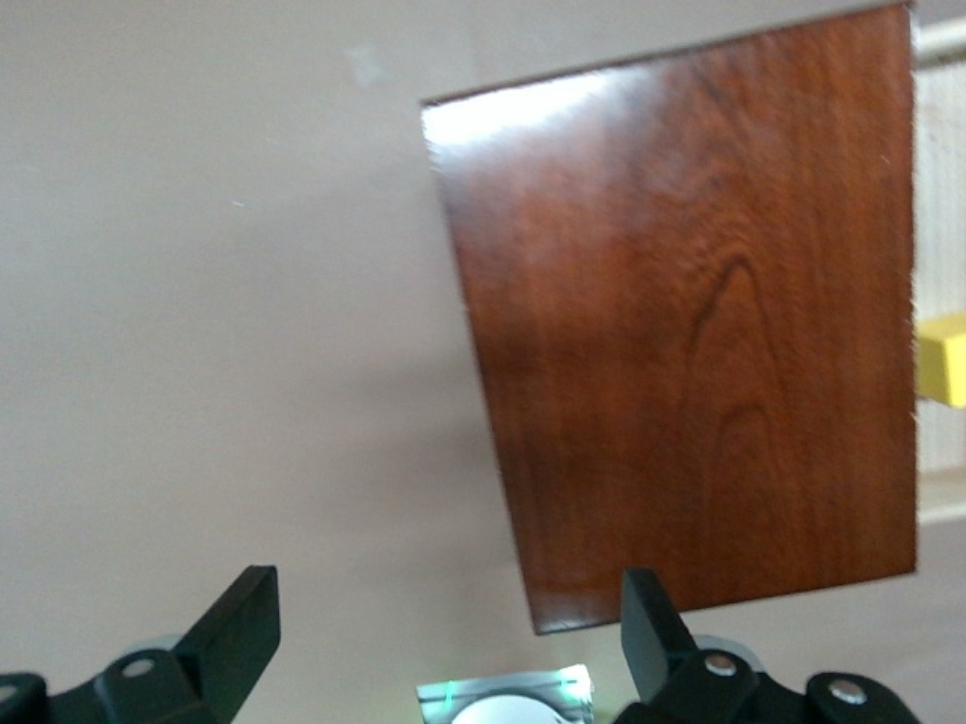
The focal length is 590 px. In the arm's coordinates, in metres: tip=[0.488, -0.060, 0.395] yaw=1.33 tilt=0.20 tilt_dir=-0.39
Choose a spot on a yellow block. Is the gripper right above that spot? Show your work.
Yellow block: at (941, 365)
Where the gripper would land: (479, 382)
Error right in the picture ≈ 0.316 m
Error up in the picture ≈ -0.011 m, after correcting for the viewing angle (in raw pixels, the point is above the landing spot)
Picture right, in the arm's axes = (cos(yaw), sin(yaw)) = (cos(1.33), sin(1.33)) = (0.238, 0.971)
Picture up, in the arm's axes = (-sin(yaw), cos(yaw)) = (-0.971, 0.238)
Move = error right · picture right + error up · picture up = 0.316 · (0.238, 0.971) + (-0.011) · (-0.971, 0.238) = (0.086, 0.304) m
New position = tip + move = (0.488, -0.060) + (0.086, 0.304) = (0.574, 0.244) m
Distance to move = √(0.086² + 0.304²) = 0.316 m
Lined up (within 0.02 m)? 0.316 ≥ 0.02, so no
